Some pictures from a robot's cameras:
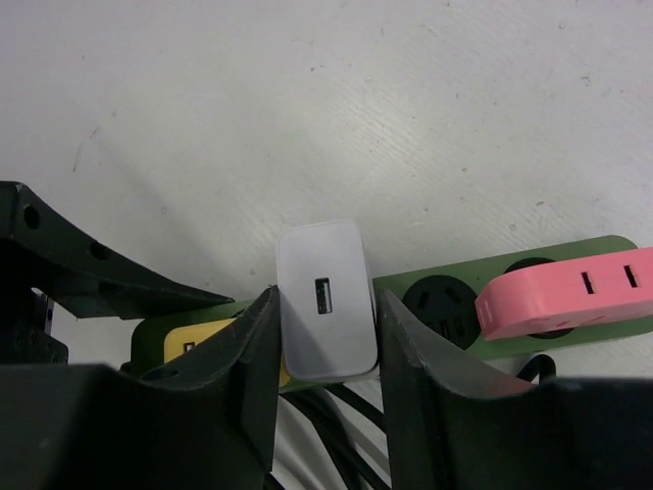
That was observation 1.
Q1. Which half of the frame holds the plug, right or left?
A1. Right.

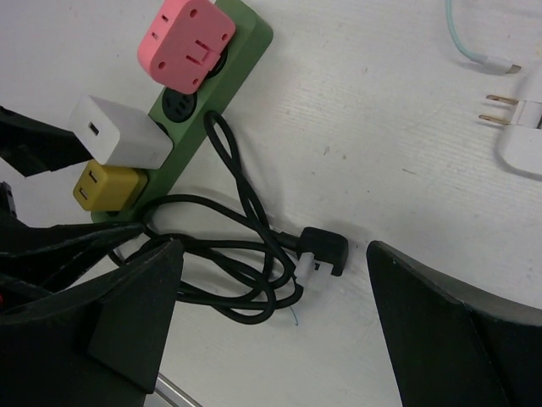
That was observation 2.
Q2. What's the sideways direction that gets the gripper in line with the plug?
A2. Left.

